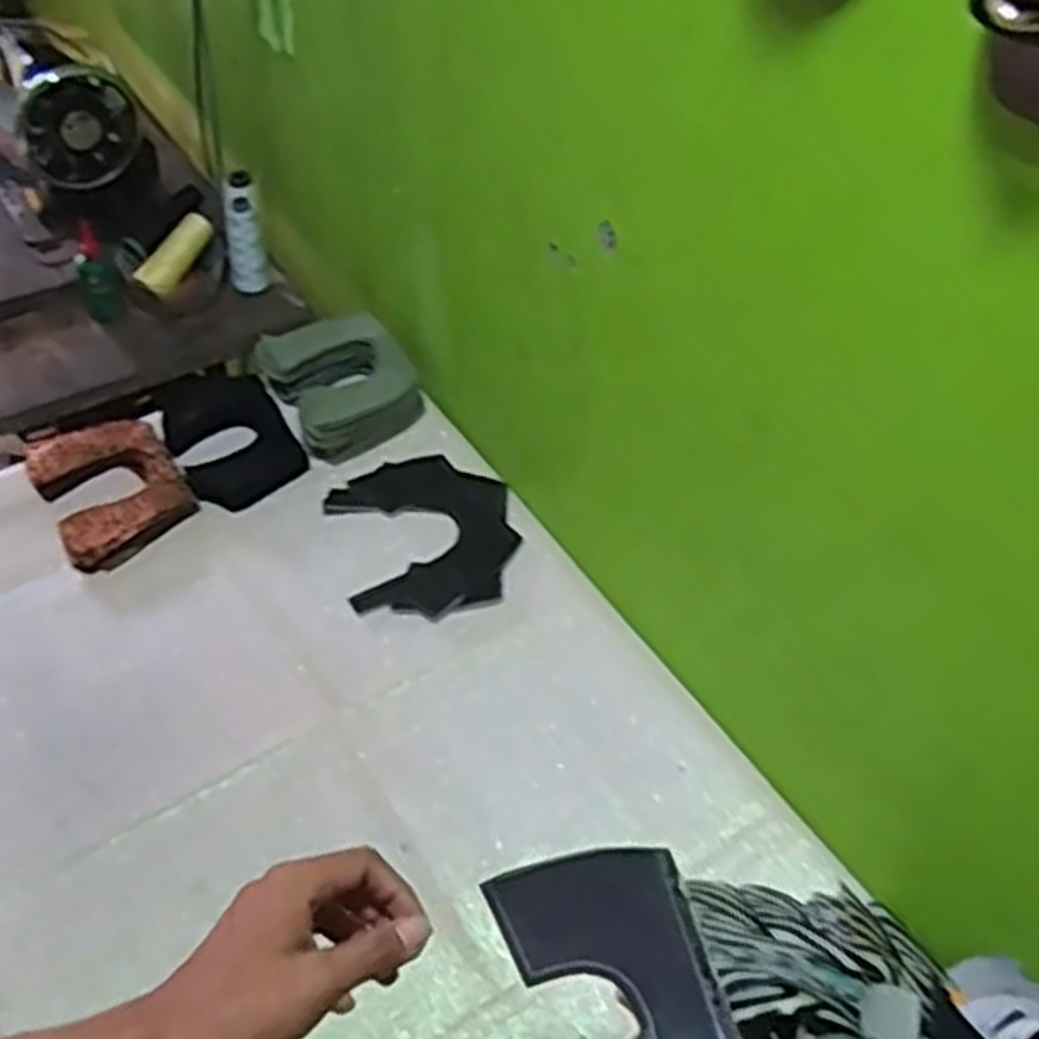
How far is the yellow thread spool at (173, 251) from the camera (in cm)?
124.5
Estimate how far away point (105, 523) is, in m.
1.03
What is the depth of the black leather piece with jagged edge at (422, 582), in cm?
104.2
